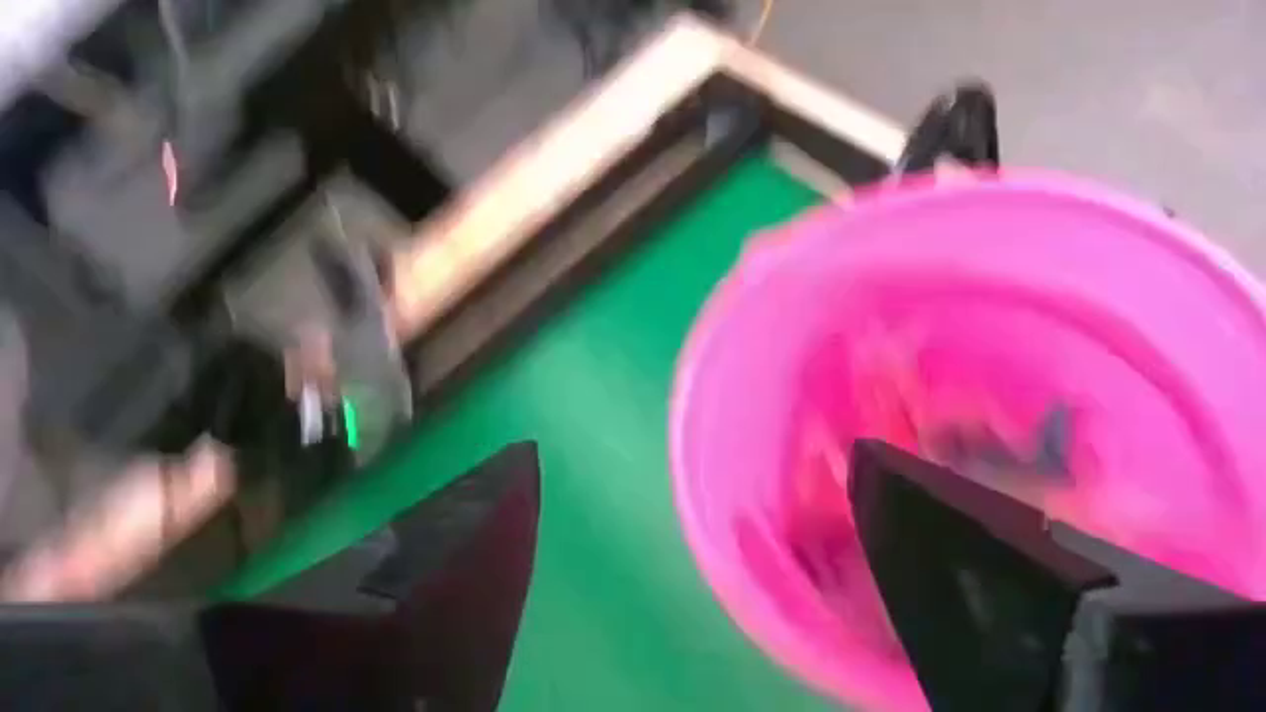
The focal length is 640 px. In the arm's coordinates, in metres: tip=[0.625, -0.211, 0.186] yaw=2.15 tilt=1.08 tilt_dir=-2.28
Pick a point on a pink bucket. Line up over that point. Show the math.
Pink bucket: pixel (990, 396)
Going straight down, the gripper lands at: (846, 614)
Error right in the picture ≈ 0.059 m
Error up in the picture ≈ 0.079 m
Picture right, in the arm's axes = (cos(yaw), sin(yaw)) = (cos(2.15), sin(2.15)) = (-0.547, 0.837)
Picture up, in the arm's axes = (-sin(yaw), cos(yaw)) = (-0.837, -0.547)
Move = error right × picture right + error up × picture up = 0.059 × (-0.547, 0.837) + 0.079 × (-0.837, -0.547) = (-0.098, 0.006) m
Target = tip + move = (0.625, -0.211) + (-0.098, 0.006) = (0.527, -0.205) m
Distance to move = √((-0.098)² + 0.006²) = 0.098 m
Lined up before the move (within 0.02 m)? 0.098 ≥ 0.02, so no
